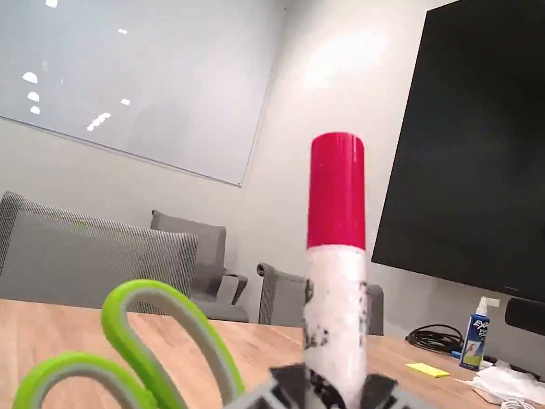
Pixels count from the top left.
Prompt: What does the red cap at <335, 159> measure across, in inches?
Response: 0.6 in.

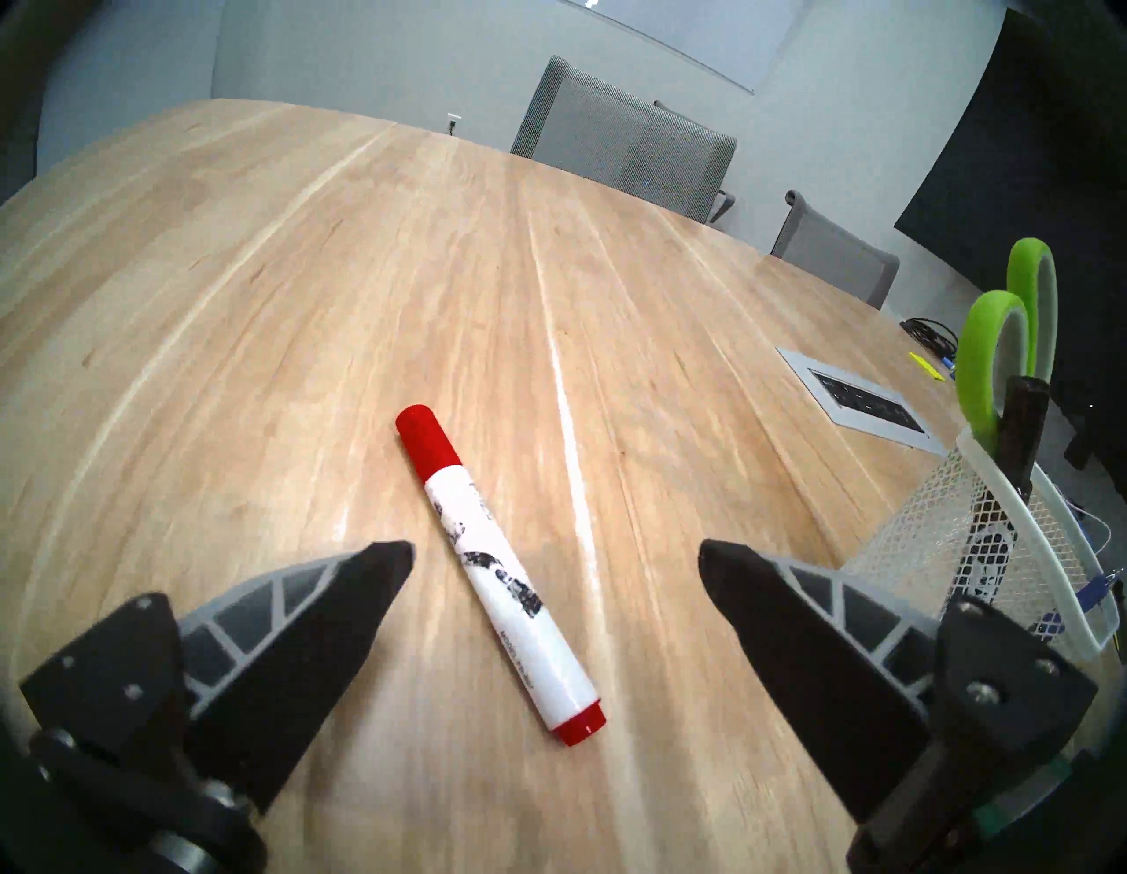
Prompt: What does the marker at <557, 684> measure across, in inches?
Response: 0.7 in.

